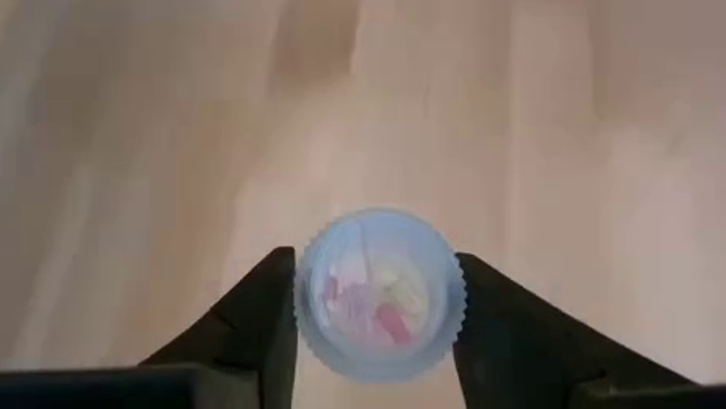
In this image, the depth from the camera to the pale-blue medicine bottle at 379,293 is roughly 9.1 centimetres.
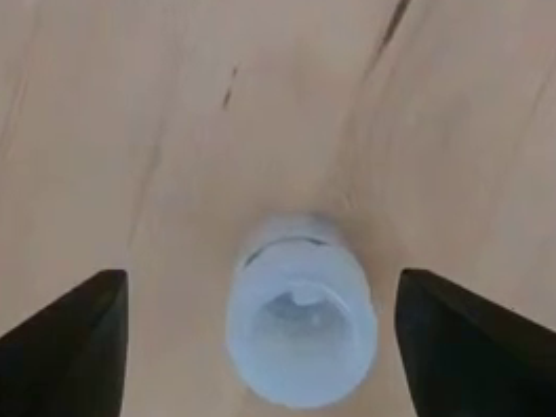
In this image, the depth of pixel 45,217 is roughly 20.1 centimetres.
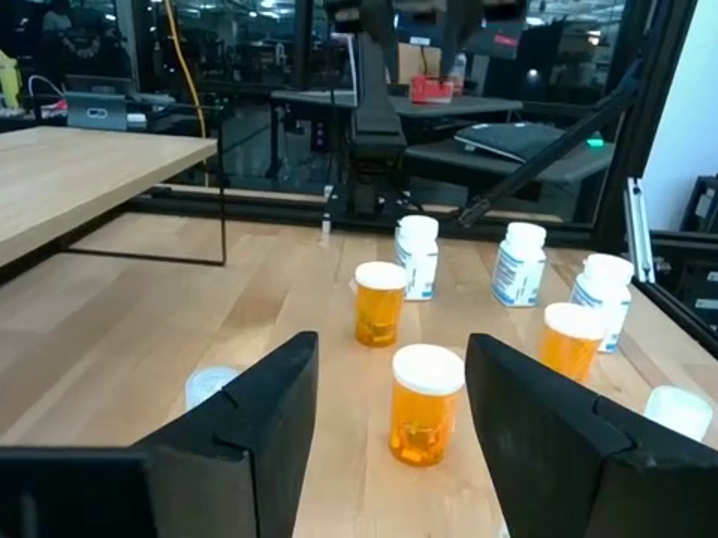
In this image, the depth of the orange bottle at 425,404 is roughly 29.1 centimetres.
